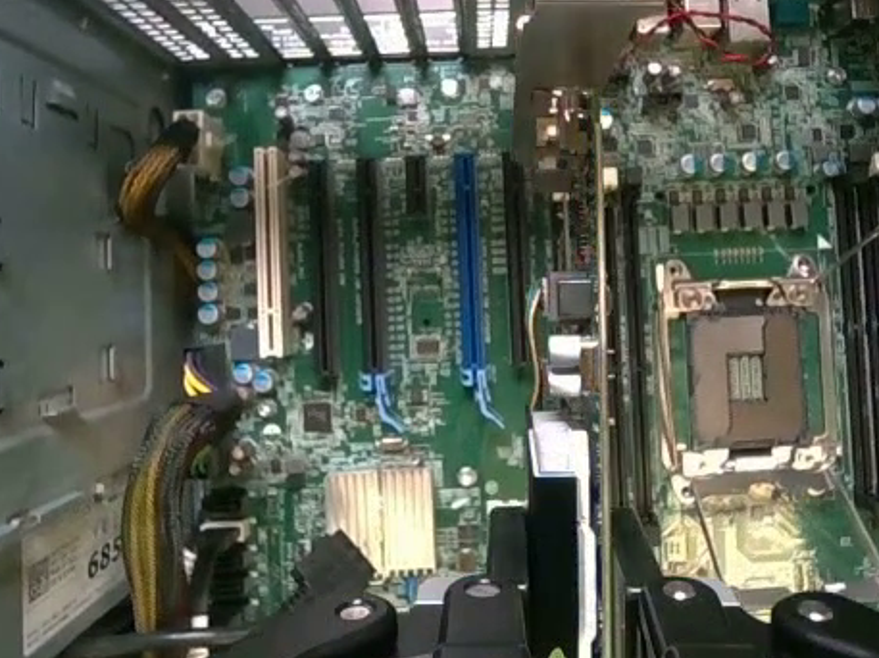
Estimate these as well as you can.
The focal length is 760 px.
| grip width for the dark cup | can't see any dark cup |
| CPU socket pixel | (741, 379) |
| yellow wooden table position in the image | can't see any yellow wooden table |
